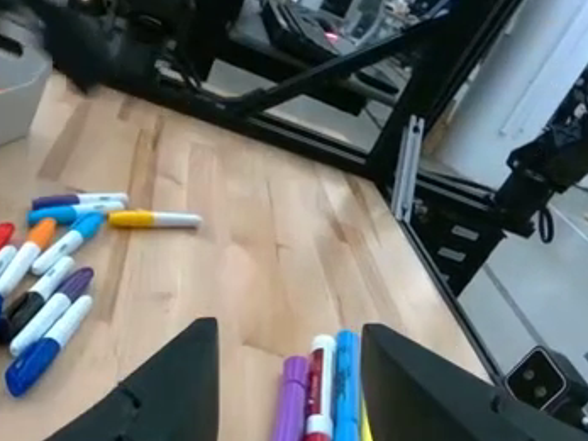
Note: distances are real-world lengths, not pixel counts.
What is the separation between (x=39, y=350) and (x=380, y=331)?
239 mm

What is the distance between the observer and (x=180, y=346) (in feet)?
0.293

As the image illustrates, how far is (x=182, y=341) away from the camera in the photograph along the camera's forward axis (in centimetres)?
9.2

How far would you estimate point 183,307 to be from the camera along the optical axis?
0.368 m

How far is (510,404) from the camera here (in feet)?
0.239

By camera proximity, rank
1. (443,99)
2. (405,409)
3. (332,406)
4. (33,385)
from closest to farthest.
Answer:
(405,409)
(33,385)
(332,406)
(443,99)

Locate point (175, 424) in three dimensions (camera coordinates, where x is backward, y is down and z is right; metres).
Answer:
(-0.064, 0.025, -0.014)

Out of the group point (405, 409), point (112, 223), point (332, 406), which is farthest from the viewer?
point (112, 223)

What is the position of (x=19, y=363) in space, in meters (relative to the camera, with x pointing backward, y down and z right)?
(-0.269, 0.074, -0.143)

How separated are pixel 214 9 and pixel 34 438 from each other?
1.010 meters

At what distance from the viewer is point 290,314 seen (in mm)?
418

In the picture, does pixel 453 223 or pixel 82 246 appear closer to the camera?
pixel 82 246

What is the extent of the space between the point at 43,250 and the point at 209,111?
46.4cm

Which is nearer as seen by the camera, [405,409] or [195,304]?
[405,409]

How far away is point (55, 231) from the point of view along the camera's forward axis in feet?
1.277

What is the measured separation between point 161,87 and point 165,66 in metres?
0.035

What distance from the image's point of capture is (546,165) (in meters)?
0.895

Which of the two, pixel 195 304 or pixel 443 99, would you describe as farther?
pixel 443 99

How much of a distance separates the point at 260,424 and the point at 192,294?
112 millimetres

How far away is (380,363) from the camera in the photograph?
3.72 inches

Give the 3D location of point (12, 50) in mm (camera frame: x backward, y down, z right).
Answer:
(-546, -175, -288)

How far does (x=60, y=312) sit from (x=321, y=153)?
0.548m

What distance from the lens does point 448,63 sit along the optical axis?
0.800 meters
